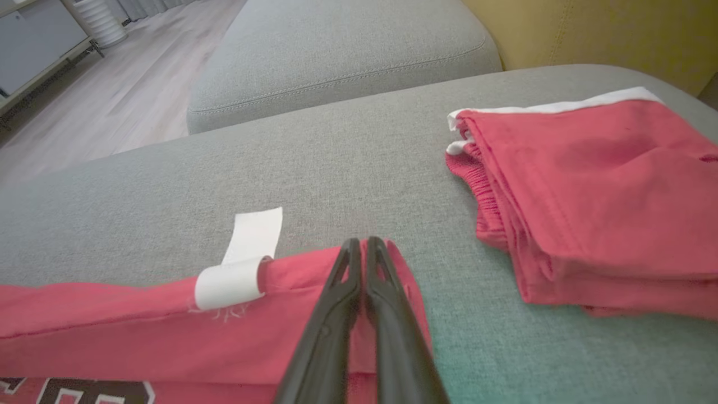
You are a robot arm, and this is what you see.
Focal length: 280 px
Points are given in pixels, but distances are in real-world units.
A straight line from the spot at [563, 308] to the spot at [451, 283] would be 5.4 cm long.
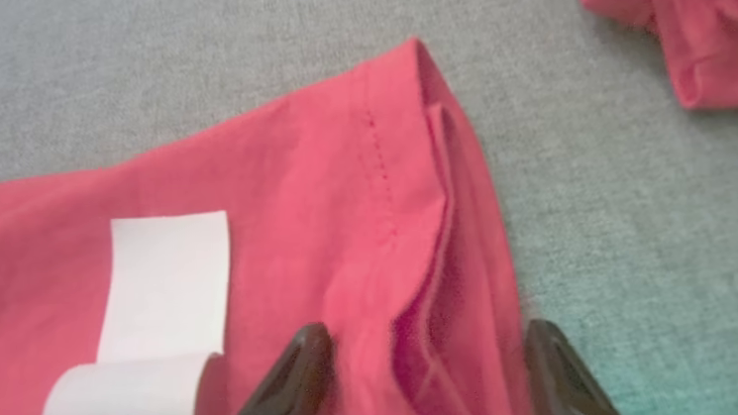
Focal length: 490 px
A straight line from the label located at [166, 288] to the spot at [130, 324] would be 1.1 cm long.
